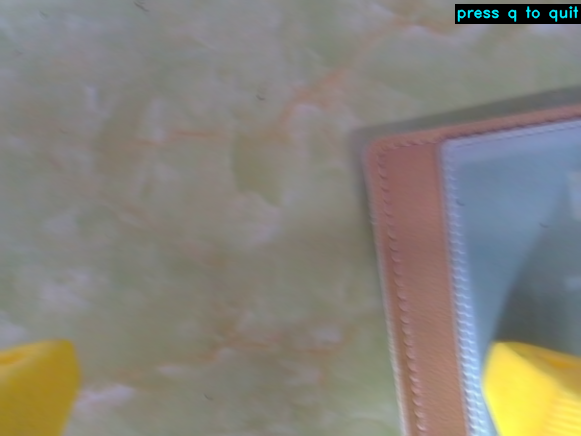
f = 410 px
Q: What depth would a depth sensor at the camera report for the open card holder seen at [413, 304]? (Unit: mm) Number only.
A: 99
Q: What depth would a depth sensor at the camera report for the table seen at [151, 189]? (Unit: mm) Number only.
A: 109
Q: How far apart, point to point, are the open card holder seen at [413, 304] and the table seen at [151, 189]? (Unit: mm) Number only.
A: 73
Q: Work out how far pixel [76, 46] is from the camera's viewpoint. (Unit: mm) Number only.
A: 112
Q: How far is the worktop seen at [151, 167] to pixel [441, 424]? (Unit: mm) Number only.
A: 97
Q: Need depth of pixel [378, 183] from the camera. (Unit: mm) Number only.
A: 103
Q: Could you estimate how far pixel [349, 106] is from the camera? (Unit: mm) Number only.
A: 106
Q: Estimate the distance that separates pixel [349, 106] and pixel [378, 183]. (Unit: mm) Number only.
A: 21
